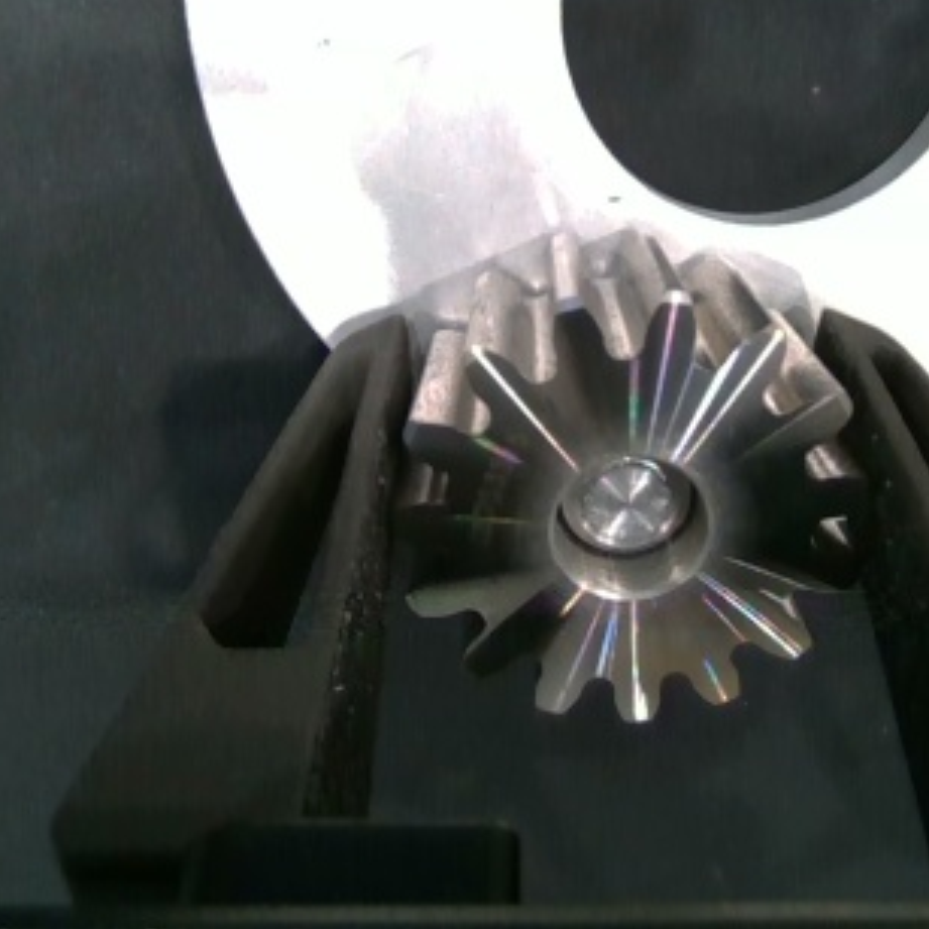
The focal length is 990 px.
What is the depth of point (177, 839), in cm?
6.3
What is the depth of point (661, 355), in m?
0.10
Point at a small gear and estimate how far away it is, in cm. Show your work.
Location: (636, 494)
Edges: (413, 452), (864, 502)
Apparent size = √((864 − 413)² + (502 − 452)²) = 454 px
Actual size ≈ 4.7 cm
Distance from the camera = focal length × actual size ÷ apparent size = 990 × 4.7 ÷ 454 = 10.2 cm
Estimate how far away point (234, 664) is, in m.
0.07
